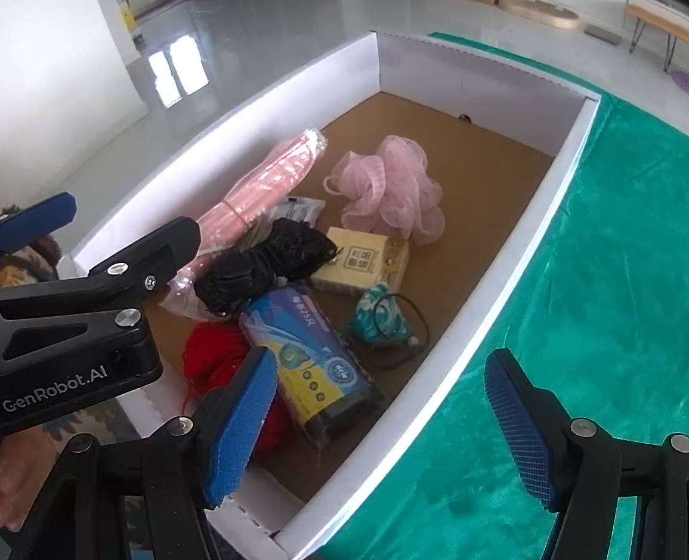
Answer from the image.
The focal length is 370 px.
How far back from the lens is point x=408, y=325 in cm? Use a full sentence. Seen from the camera, point x=408, y=325 lies at a depth of 28.4 centimetres.
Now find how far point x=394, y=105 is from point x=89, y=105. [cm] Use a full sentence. In the real scene, point x=89, y=105 and point x=394, y=105 are separated by 170.0 centimetres, point to point.
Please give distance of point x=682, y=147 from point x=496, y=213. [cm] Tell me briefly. From point x=682, y=147 to point x=496, y=213 it is 38.9 centimetres.
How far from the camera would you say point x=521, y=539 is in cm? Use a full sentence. The distance from the camera to point x=521, y=539 comes out to 19.2 centimetres.
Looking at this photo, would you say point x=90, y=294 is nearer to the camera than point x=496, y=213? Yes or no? yes
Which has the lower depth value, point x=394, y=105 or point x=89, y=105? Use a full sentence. Between point x=89, y=105 and point x=394, y=105, the nearer to the camera turns out to be point x=394, y=105.
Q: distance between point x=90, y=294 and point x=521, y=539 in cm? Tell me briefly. From point x=90, y=294 to point x=521, y=539 it is 28.9 centimetres.
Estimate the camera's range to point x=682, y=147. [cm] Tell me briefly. The z-distance from the camera to point x=682, y=147 is 35.3 centimetres.
